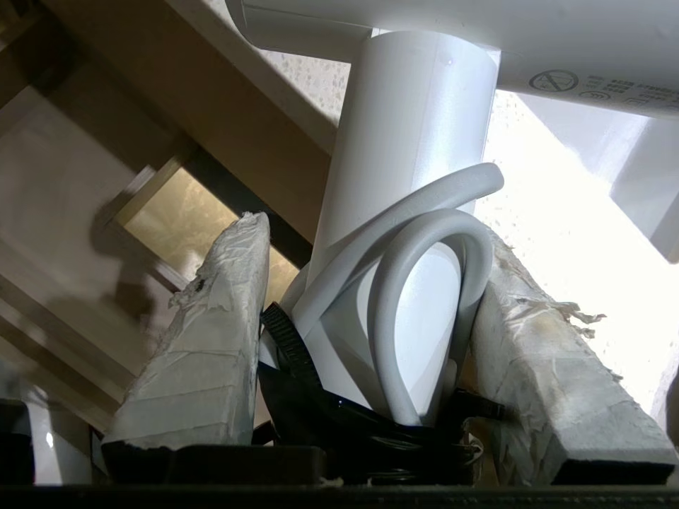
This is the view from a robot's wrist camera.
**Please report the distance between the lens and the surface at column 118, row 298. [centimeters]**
Around 69.6 centimeters.

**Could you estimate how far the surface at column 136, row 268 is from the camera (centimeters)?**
Around 70.4 centimeters.

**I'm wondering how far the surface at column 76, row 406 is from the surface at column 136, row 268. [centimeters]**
Around 21.2 centimeters.

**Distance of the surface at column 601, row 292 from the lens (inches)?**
Around 14.6 inches.

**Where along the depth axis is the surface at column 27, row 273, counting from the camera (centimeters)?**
Around 65.8 centimeters.

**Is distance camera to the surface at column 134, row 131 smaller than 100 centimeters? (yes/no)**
Yes.

